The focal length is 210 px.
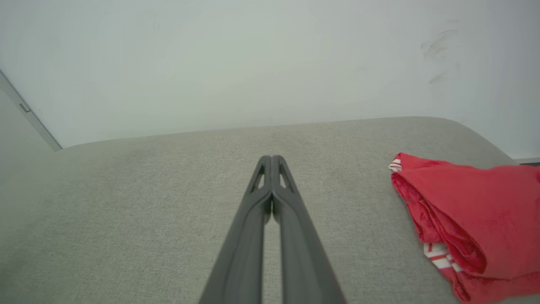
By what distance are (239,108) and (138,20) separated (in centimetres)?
36.7

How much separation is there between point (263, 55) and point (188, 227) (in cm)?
48.6

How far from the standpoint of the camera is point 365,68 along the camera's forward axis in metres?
0.565

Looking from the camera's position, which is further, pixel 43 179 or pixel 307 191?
pixel 43 179

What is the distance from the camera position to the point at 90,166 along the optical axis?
44.5 cm

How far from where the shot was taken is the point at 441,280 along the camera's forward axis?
7.28 inches

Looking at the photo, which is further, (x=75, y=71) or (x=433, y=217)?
(x=75, y=71)

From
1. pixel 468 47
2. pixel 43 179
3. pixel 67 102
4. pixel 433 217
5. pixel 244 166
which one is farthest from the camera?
pixel 67 102

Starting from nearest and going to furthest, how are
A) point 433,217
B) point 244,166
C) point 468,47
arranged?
point 433,217, point 244,166, point 468,47

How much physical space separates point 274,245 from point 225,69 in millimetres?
527

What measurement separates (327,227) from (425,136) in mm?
288

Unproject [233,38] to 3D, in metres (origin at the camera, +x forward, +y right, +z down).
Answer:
(0.559, -0.095, -0.302)

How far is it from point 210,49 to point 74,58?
18.40 inches

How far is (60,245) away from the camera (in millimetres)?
273

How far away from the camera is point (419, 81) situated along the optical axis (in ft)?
1.861

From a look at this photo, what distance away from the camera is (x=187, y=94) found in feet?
2.173

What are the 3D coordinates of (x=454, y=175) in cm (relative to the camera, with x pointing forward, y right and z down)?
(24.8, 23.4, 3.4)

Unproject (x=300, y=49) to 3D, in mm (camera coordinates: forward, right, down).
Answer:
(557, 87, -269)

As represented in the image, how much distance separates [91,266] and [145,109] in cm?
58.6

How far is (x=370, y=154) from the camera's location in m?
0.342

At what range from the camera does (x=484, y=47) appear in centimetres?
50.1

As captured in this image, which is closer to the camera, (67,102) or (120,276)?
(120,276)

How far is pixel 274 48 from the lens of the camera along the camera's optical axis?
1.846ft
